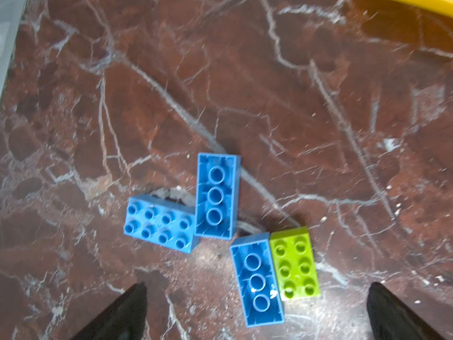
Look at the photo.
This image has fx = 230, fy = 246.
To line up with the lime brick at column 296, row 275, the gripper should sidestep right.
For the blue brick at column 249, row 248 to end up where the lime brick at column 296, row 275 is, the camera-frame move is 3.8 cm to the right, 1.7 cm down and 0.7 cm back.
